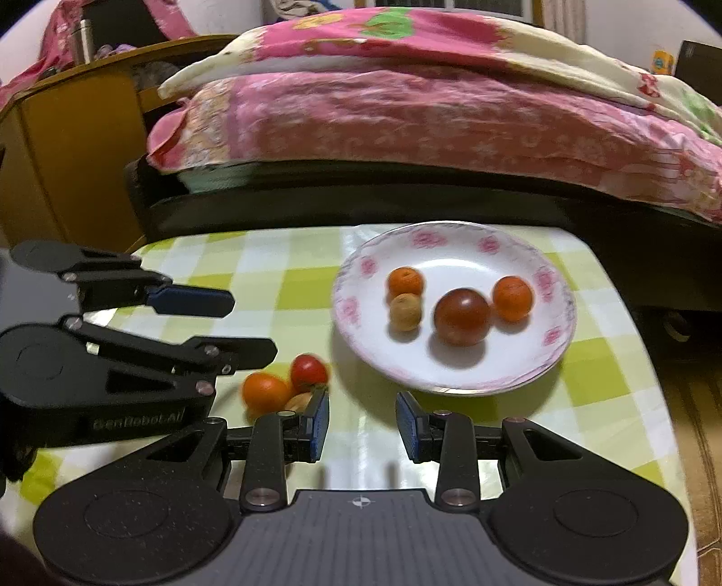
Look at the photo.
Tell me if point <128, 111> is farther away than point <526, 198>. Write 1 for yes and 0 for no.

1

Which is nearer to the camera, would you say: point <127, 437> or point <582, 223>?

Point <127, 437>.

Checking: how far is point <364, 98> from my camera right now?

28.6 centimetres.

If I'm looking through this camera, how far away is point <389, 196>?

33.5 centimetres.

What's the straight distance from point <582, 223> over to point <389, 196>?

22.5 centimetres.

Next, the distance between point <127, 437> and point <526, 198>.

37.8 centimetres.

Let me know the depth of point <407, 146>.

30.4 centimetres.

distance from point <364, 98> to point <128, 111>?

74.7 centimetres.

